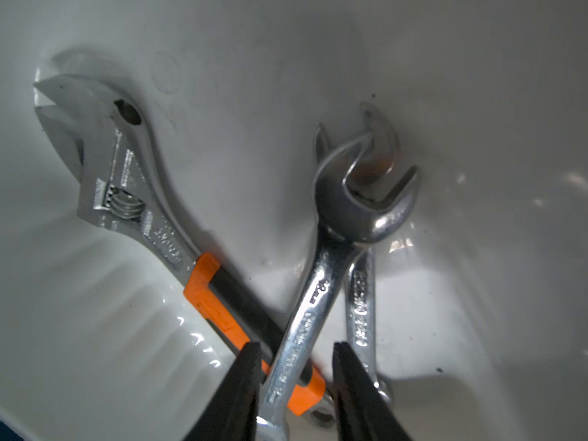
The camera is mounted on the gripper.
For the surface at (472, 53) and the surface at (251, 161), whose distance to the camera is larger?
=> The surface at (251, 161)
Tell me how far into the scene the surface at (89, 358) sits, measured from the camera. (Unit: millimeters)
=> Approx. 101 millimetres
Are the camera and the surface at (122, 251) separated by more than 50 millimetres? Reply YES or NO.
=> YES
